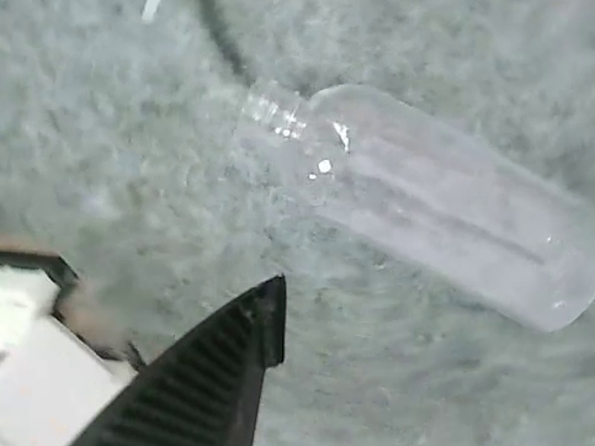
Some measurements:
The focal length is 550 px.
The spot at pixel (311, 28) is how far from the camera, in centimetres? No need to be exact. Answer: Its depth is about 17 centimetres.
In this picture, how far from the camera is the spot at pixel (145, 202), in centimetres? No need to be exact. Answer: About 21 centimetres from the camera.
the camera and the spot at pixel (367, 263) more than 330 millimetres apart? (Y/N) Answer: N
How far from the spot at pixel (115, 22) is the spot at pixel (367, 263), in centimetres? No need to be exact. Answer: Close to 12 centimetres.
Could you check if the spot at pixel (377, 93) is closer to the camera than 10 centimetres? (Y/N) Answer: N
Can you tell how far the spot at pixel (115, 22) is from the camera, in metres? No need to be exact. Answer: It's about 0.18 metres away.
